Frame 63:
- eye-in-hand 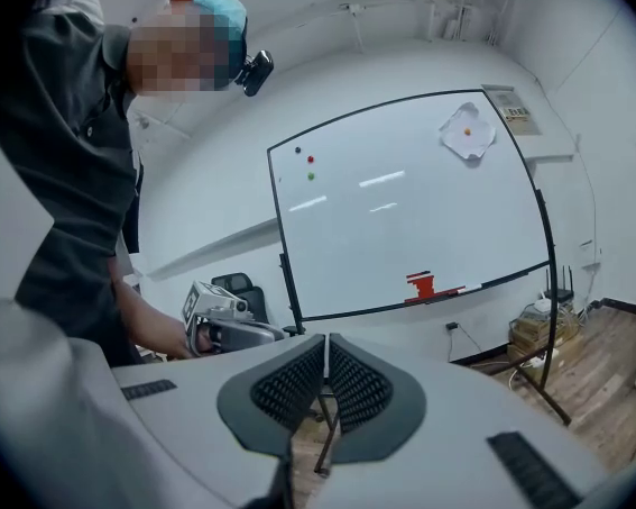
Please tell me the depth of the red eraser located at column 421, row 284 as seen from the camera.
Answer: ~59.1 cm
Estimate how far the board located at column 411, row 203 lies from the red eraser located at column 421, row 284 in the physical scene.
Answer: ~32.5 cm
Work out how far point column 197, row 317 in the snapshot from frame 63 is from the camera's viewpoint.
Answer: ~20.5 cm
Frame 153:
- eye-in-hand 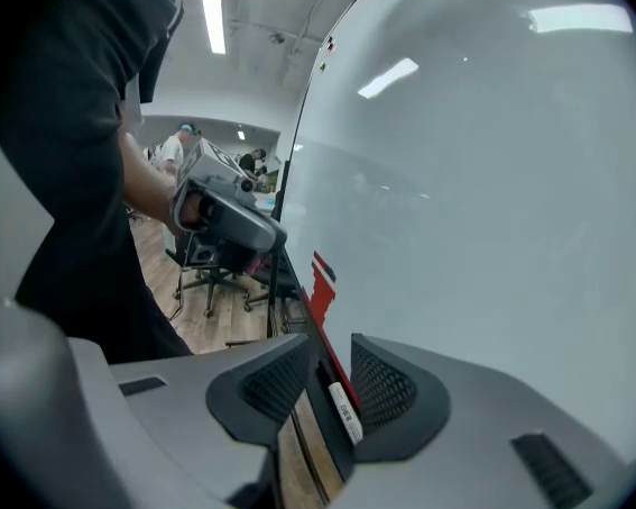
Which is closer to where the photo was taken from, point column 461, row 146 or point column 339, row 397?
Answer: point column 461, row 146
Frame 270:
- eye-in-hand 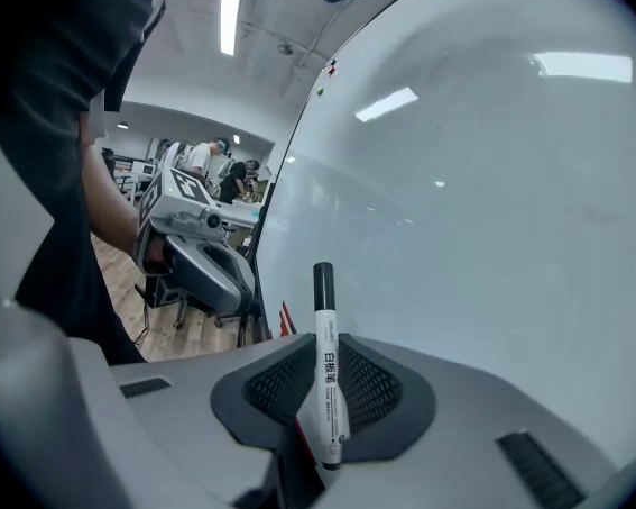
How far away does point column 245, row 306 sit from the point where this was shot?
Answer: ~13.9 cm
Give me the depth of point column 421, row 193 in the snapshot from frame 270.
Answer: ~10.3 cm
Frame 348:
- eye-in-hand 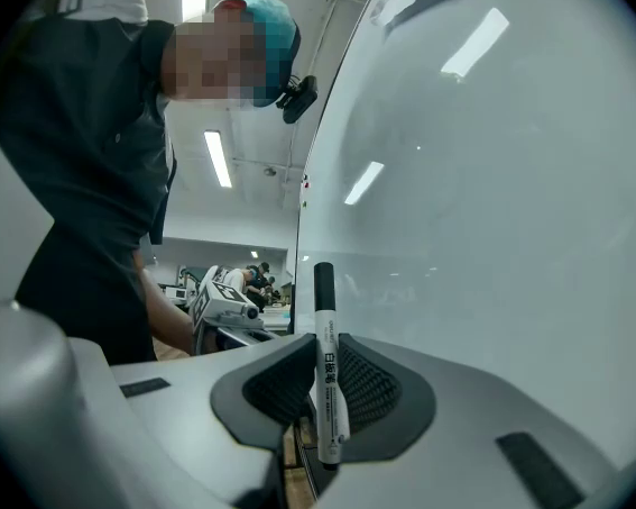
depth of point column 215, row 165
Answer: ~222.6 cm
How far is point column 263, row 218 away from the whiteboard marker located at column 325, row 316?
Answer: ~400.5 cm
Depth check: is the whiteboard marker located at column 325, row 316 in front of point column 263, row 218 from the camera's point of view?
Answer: yes
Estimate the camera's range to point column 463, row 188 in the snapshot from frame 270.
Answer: ~7.6 cm
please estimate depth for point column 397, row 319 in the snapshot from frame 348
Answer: ~12.6 cm
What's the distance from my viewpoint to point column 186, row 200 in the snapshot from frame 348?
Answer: ~319.5 cm
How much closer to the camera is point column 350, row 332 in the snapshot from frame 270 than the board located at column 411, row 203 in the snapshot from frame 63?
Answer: 46.6 cm
